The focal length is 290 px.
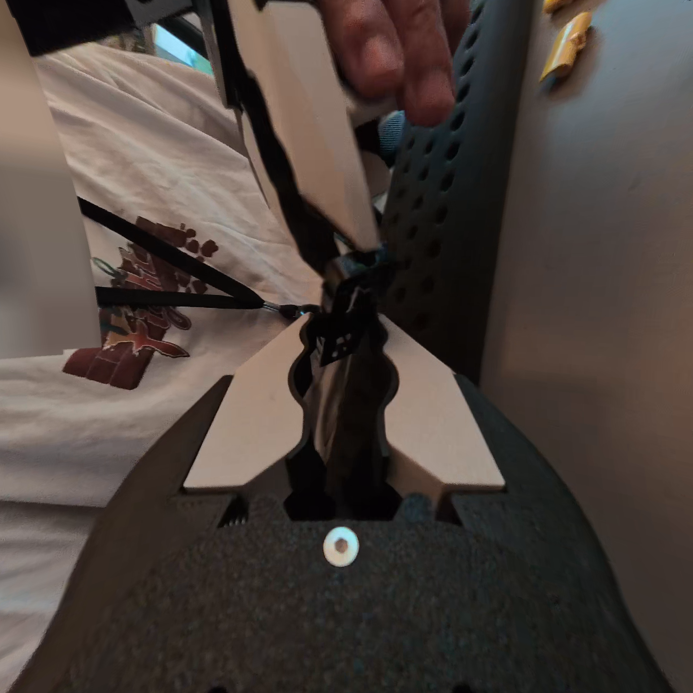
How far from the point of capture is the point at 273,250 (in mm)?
304

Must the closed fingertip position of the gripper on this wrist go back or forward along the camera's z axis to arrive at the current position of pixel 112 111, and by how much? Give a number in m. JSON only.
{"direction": "forward", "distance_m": 0.125}

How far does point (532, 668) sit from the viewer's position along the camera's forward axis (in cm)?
3.8

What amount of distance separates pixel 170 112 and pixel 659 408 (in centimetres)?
43.8

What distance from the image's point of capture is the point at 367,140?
141 mm

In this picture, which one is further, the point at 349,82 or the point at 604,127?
the point at 604,127

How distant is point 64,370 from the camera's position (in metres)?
0.226

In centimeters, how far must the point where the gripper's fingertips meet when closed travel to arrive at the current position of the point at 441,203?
9.1

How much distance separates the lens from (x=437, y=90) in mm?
92

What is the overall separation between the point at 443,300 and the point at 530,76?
0.145 m

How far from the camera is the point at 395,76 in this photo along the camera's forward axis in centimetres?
8.3

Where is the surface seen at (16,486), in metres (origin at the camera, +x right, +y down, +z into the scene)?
(-0.232, 0.099, 0.205)

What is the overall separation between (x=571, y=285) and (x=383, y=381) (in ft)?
0.320

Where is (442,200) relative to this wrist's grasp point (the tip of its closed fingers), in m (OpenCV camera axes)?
(0.057, -0.071, 0.019)

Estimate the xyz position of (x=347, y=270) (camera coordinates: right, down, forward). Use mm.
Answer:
(0, -23, 87)

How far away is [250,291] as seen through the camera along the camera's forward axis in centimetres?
27.4

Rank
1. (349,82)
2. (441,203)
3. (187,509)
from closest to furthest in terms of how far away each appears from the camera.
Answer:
(187,509)
(349,82)
(441,203)

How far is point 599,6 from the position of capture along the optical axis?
14.1 centimetres

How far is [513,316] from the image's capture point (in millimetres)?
135

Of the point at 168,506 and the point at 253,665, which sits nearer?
the point at 253,665

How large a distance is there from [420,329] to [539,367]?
0.190ft

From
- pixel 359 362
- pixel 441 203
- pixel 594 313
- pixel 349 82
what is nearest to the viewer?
pixel 349 82

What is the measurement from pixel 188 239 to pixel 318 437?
226 millimetres

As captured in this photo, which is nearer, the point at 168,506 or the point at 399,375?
the point at 168,506

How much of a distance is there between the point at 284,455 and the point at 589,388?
107 millimetres

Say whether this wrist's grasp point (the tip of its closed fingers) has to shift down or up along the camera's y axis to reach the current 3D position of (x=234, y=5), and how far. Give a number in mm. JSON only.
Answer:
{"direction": "up", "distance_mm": 90}

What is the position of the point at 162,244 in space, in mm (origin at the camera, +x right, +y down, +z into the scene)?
(-163, -91, 257)
